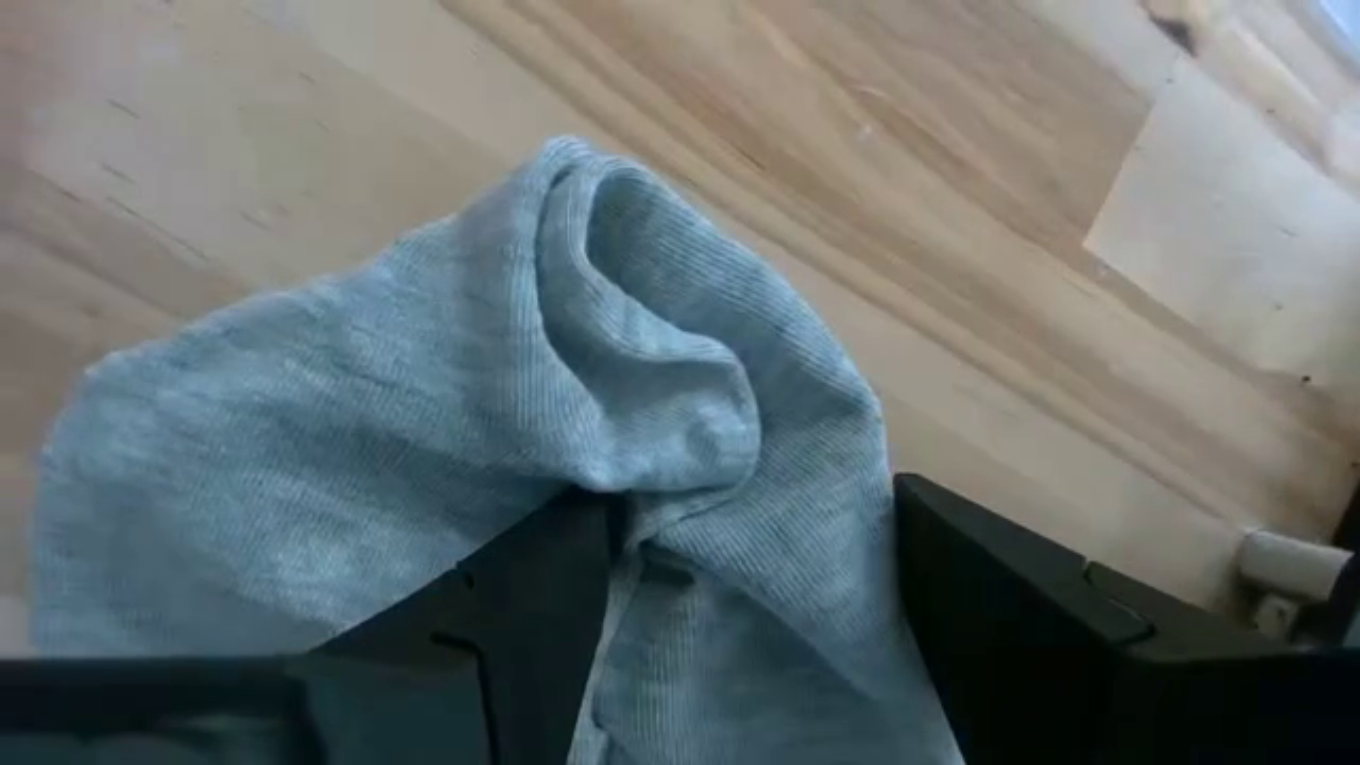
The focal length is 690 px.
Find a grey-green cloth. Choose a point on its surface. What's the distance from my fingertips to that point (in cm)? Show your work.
Where the fingertips would meet: at (760, 502), depth ≈ 10.9 cm
Grey-green cloth: at (428, 423), depth ≈ 8.7 cm
Ahead = object depth - fingertip depth = 8.7 - 10.9 = -2.2 cm
Right of the fingertips ≈ -4.4 cm
Down from the fingertips ≈ -1.4 cm
Straight-line distance = √(ahead² + right² + down²) = √((-2.2)² + (-4.4)² + (-1.4)²) = 5.1 cm
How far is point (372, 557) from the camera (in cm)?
8.8
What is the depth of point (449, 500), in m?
0.090
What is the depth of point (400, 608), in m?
0.064
